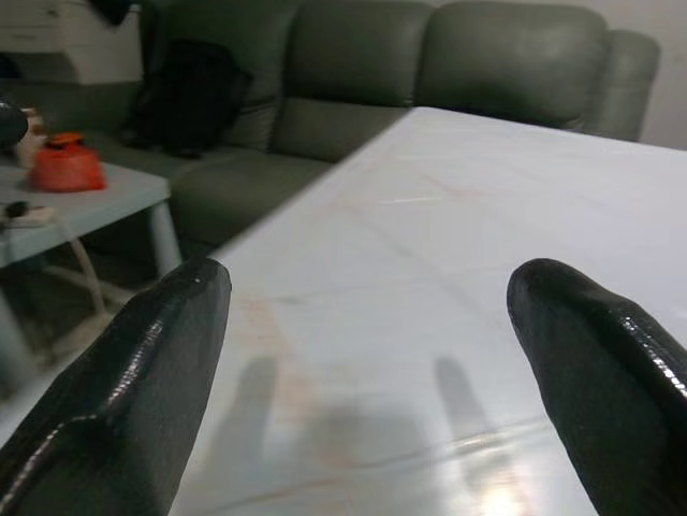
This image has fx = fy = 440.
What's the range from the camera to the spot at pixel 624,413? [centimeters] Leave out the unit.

6.5

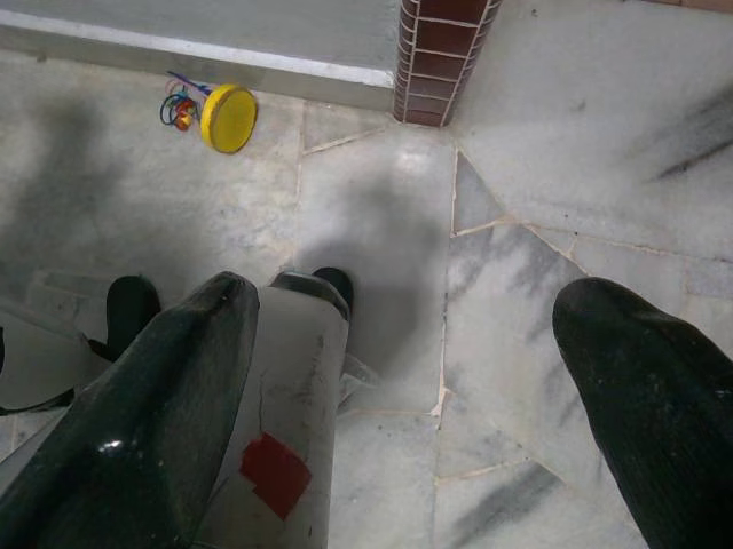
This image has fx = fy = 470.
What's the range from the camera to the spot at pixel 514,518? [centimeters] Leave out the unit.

62.6

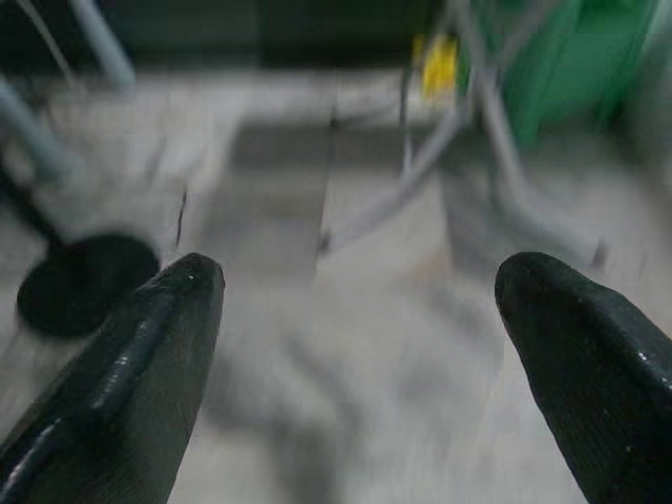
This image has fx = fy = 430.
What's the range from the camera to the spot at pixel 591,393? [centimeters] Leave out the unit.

6.8

